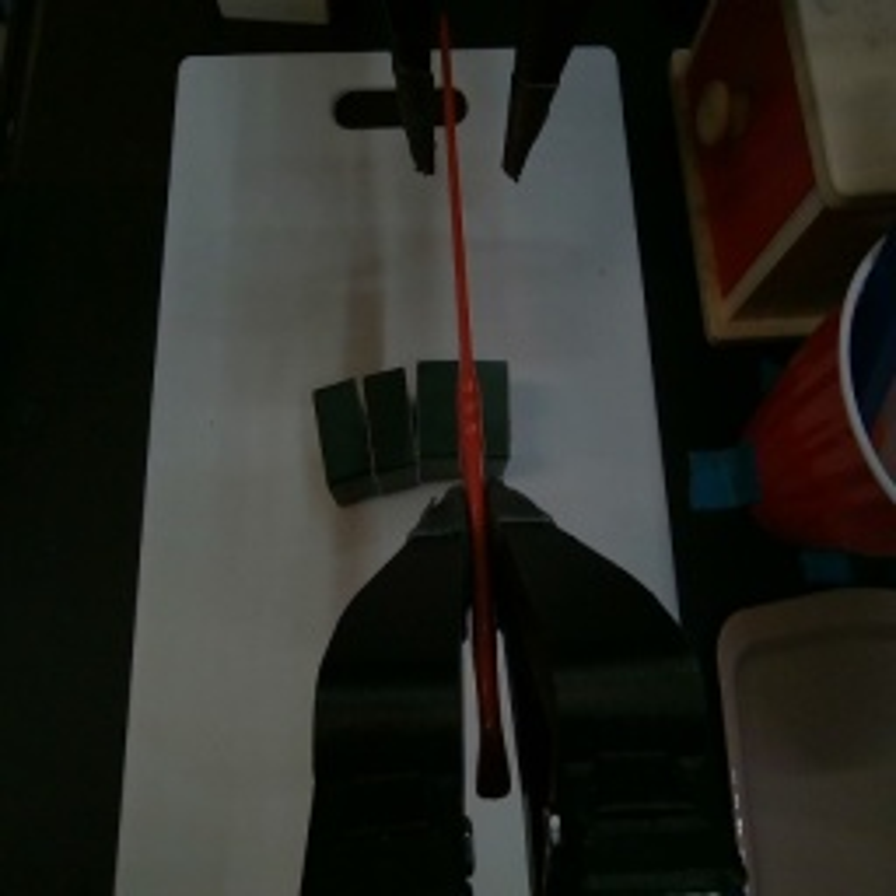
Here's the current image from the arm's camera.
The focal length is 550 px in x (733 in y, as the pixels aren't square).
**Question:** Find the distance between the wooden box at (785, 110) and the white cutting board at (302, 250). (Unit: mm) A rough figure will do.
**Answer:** 244 millimetres

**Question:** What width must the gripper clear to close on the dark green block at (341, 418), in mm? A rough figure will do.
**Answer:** 21 millimetres

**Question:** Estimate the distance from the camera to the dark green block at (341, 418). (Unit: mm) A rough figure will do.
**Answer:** 255 millimetres

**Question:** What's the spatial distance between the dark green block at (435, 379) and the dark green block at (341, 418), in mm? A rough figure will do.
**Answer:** 46 millimetres

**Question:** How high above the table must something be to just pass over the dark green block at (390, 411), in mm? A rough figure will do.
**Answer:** 37 millimetres

